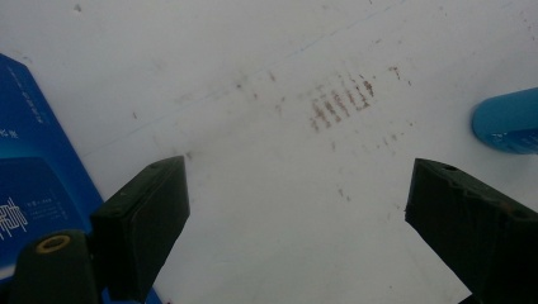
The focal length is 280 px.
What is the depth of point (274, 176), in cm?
25.3
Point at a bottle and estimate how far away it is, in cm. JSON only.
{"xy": [508, 120], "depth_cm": 24.3}
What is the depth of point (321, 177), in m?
0.26
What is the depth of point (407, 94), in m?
0.27
